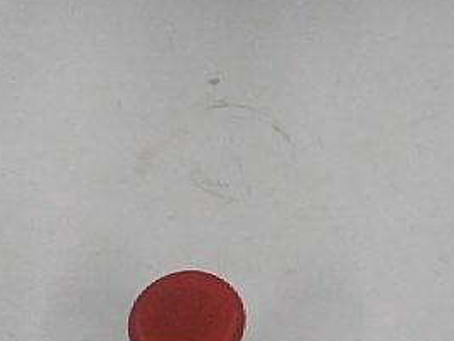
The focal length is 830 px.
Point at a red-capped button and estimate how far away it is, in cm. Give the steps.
Position in the image: (188, 314)
Edges: (133, 310), (245, 315)
Size in pixels = sqrt((245 - 133)**2 + (315 - 310)**2) = 112 px
Actual size ~ 3.7 cm
Depth = focal length * actual size / size in pixels = 830 * 3.7 / 112 = 27.4 cm
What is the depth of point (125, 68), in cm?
46.4
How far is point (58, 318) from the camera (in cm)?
35.8
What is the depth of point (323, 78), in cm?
47.2
